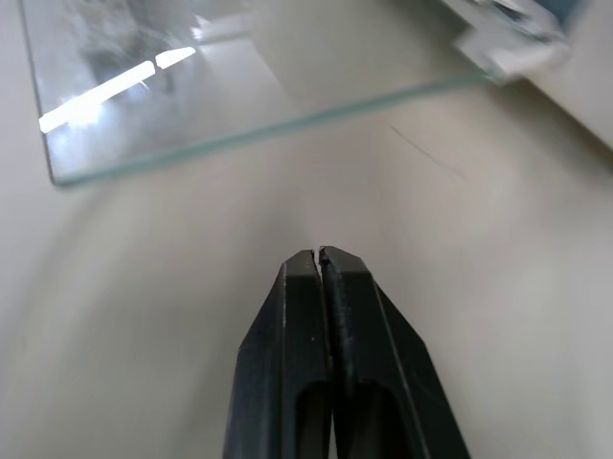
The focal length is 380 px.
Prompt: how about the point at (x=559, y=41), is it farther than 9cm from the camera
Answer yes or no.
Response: Yes

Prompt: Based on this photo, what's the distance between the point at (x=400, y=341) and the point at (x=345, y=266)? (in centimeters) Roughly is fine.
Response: Around 2cm

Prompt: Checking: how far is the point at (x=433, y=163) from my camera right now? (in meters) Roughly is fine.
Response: Around 0.13m

